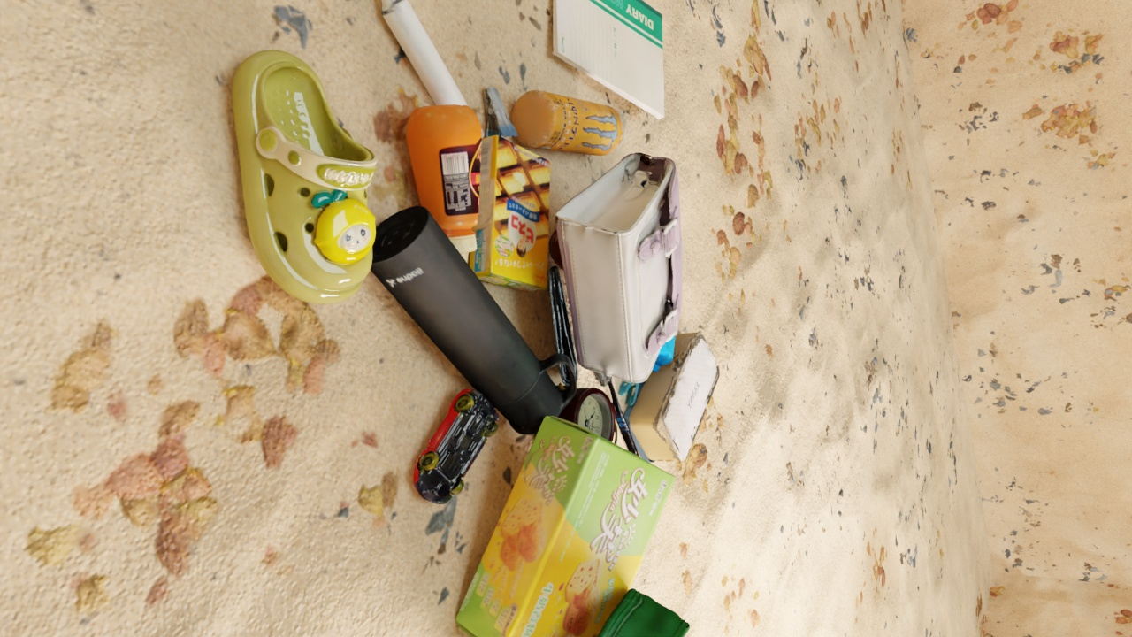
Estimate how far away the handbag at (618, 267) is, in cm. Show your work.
Edges: (628, 154), (638, 383)
Actual size parallel to the image plane ≈ 23.6 cm
Size in the image = √((638 − 628)² + (383 − 154)²) = 229 px
Focal length ≈ 810 px
Depth = focal length × actual size ÷ size in the image = 810 × 23.6 ÷ 229 = 83.5 cm
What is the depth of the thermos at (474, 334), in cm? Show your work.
Edges: (379, 224), (560, 413)
Actual size parallel to the image plane ≈ 23.4 cm
Size in the image = √((560 − 379)² + (413 − 224)²) = 262 px
Depth = focal length × actual size ÷ size in the image = 810 × 23.4 ÷ 262 = 72.3 cm
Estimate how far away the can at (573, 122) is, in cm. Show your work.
Edges: (510, 114), (623, 133)
Actual size parallel to the image plane ≈ 12.6 cm
Size in the image = √((623 − 510)² + (133 − 114)²) = 115 px
Depth = focal length × actual size ÷ size in the image = 810 × 12.6 ÷ 115 = 88.7 cm
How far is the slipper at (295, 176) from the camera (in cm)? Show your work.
Edges: (289, 53), (321, 303)
Actual size parallel to the image plane ≈ 18.4 cm
Size in the image = √((321 − 289)² + (303 − 53)²) = 252 px
Depth = focal length × actual size ÷ size in the image = 810 × 18.4 ÷ 252 = 59.1 cm
